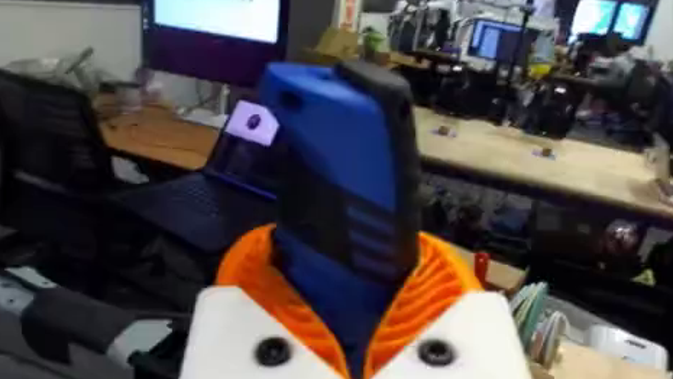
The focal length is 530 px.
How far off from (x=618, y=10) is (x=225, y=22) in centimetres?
518.8

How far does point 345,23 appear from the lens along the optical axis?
10.845ft

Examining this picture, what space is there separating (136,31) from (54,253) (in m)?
1.321

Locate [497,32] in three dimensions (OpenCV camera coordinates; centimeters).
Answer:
(157.8, -154.3, 523.7)

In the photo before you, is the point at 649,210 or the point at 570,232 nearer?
the point at 649,210

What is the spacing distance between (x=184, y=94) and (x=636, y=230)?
7.813 ft

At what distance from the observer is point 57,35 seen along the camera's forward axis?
93.75 inches

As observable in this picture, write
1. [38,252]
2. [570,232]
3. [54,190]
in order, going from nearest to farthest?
[54,190] < [38,252] < [570,232]

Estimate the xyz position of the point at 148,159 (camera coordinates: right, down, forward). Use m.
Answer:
(-0.609, -0.095, 1.721)

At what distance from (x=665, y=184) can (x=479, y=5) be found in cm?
387.8

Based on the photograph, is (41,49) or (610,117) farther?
(610,117)

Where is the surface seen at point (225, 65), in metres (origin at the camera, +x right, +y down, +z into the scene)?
(-0.424, -0.470, 2.032)

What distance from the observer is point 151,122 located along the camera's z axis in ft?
6.796

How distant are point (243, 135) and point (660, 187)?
1894 millimetres

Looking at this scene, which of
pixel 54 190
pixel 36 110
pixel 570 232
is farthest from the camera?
pixel 570 232

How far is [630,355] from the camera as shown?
89.3 centimetres

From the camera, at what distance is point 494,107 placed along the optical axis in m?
3.725

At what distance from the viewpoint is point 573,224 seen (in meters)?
2.712

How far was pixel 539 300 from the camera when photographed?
767mm

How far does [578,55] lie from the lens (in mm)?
5472

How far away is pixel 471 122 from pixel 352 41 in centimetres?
96.5

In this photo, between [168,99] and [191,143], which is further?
[168,99]

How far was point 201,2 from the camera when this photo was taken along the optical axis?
200.6 centimetres
